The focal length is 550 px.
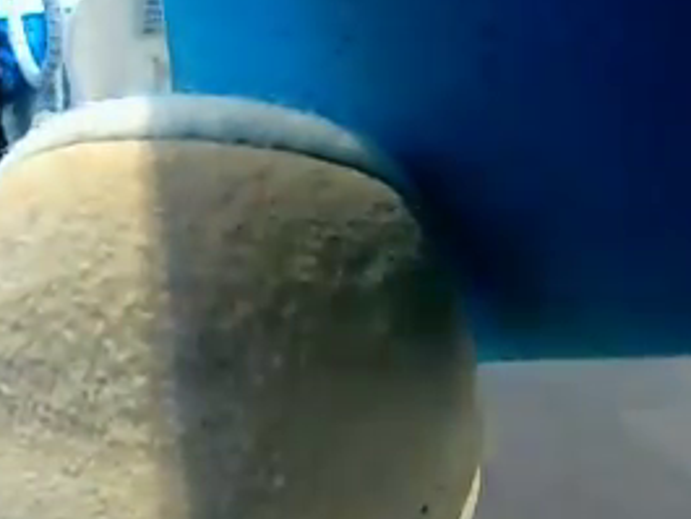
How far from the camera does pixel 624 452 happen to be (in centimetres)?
21.6

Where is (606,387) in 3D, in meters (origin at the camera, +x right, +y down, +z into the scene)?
(0.146, 0.061, 0.271)

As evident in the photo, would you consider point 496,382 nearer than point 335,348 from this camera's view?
No

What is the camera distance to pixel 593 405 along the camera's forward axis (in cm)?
25.2

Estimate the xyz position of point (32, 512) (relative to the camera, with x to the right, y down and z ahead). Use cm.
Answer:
(-2.9, 2.4, 4.2)

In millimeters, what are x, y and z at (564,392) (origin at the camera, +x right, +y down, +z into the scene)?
(116, 62, 263)

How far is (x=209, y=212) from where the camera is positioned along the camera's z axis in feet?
0.162

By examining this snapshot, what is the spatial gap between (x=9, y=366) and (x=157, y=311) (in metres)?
0.016

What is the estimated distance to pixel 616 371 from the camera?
292 mm

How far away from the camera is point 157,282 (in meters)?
0.047

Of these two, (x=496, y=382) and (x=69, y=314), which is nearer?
(x=69, y=314)

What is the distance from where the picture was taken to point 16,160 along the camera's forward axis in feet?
0.165

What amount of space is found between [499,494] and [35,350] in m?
0.182

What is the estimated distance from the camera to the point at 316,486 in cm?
4.8

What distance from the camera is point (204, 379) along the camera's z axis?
0.047 metres

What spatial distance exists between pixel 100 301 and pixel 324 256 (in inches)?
0.83

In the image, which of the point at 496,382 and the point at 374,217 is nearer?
the point at 374,217

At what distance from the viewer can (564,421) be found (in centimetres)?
23.7

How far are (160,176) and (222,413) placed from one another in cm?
2.3

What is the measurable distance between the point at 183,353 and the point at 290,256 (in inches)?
0.52

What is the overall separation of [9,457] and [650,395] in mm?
311
